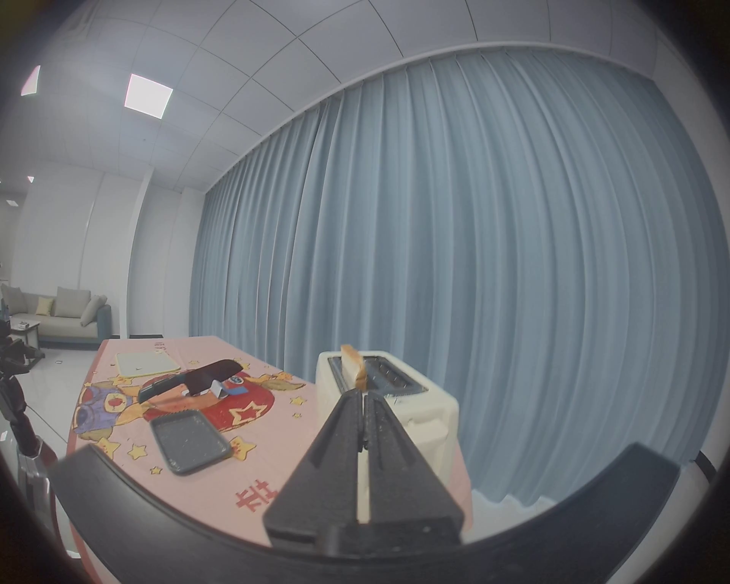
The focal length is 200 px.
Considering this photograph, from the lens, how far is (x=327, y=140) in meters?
1.35

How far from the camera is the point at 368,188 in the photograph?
3.598ft

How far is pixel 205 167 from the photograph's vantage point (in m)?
2.29

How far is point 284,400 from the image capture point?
418 mm

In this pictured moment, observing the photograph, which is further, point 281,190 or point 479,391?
point 281,190

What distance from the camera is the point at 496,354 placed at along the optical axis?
0.70 m

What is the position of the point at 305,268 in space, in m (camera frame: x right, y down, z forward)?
(-0.397, -0.152, 1.290)

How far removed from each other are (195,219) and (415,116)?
403.1 cm

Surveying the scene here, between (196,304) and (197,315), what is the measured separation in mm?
182

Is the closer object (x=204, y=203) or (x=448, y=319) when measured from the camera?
(x=448, y=319)

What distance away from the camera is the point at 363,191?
3.632 feet

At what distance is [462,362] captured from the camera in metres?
0.78

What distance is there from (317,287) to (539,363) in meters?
1.22

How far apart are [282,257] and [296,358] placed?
74.5cm

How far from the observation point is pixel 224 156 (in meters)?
2.12

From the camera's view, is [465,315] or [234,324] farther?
[234,324]

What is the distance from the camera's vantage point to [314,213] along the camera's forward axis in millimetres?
1308

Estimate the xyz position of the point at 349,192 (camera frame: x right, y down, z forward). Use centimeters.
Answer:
(-9.1, -60.0, 111.5)

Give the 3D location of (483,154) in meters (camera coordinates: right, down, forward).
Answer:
(0.593, -0.680, 0.764)

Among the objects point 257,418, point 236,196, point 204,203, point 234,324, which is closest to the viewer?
point 257,418

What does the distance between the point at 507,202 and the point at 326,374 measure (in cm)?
98.0

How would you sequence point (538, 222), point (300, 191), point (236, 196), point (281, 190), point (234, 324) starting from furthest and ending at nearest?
1. point (236, 196)
2. point (234, 324)
3. point (281, 190)
4. point (300, 191)
5. point (538, 222)

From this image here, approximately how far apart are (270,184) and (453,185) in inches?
66.75
